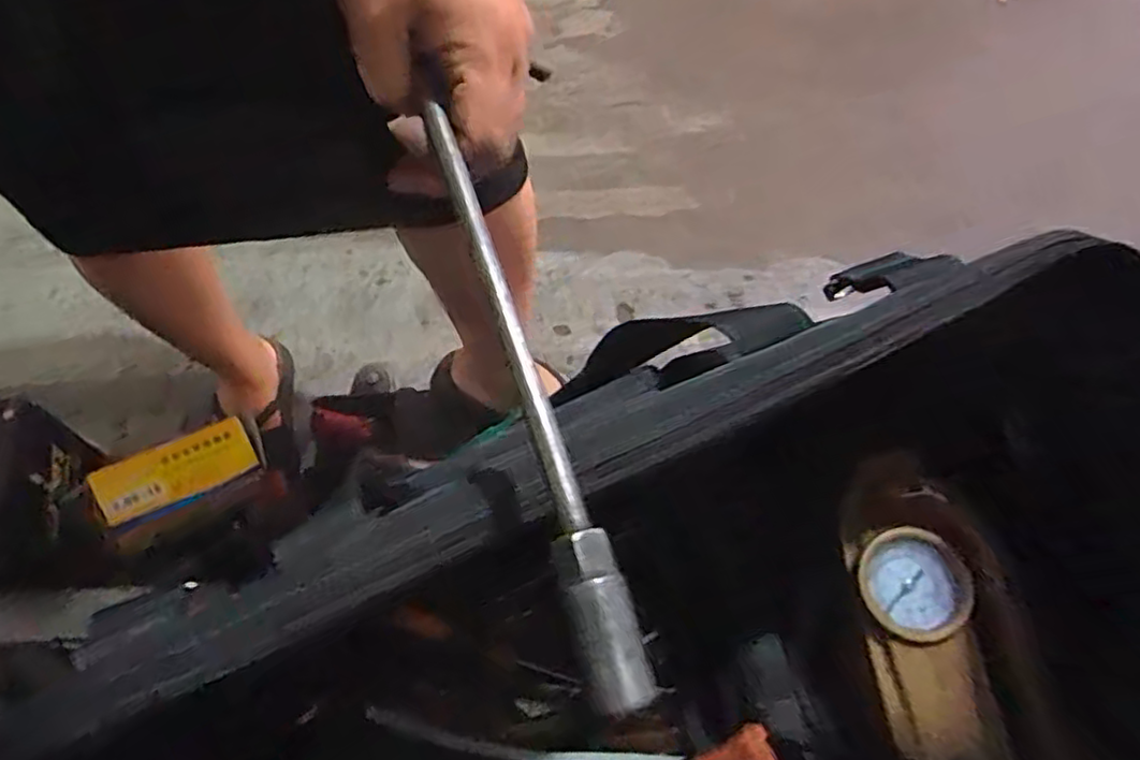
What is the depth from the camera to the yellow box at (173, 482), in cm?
71.9
